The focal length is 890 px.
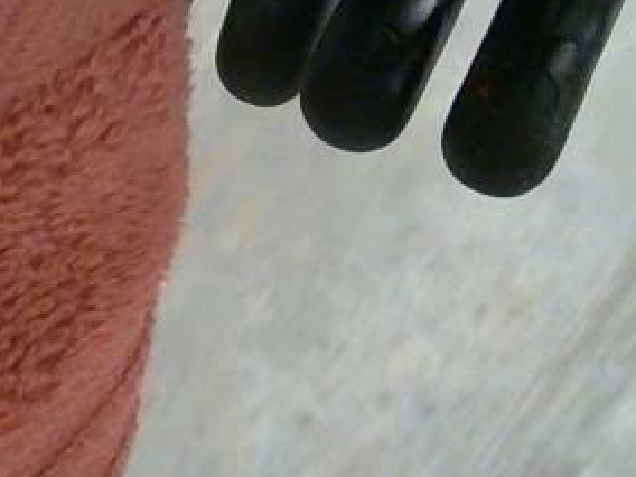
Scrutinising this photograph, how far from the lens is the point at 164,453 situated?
27.30 inches

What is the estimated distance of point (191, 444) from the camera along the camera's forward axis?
27.23 inches

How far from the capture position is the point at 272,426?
0.68 meters

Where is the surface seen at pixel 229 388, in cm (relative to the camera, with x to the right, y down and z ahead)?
(-7.1, 11.8, 70.5)

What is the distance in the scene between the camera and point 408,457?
2.137 ft

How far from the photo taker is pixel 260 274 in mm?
742

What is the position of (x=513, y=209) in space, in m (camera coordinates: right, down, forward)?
(0.152, -0.024, 0.709)

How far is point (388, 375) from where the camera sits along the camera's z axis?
0.68m

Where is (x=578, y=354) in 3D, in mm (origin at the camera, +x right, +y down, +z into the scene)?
(183, 81, 652)

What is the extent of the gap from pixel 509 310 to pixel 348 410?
141 mm

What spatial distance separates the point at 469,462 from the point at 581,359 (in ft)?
0.35

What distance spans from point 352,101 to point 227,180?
0.67m

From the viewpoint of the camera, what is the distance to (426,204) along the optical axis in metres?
0.73

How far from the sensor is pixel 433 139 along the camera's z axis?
0.75m

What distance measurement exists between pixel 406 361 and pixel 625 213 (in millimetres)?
198

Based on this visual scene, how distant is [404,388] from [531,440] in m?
0.10

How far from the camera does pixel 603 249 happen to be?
0.68 meters
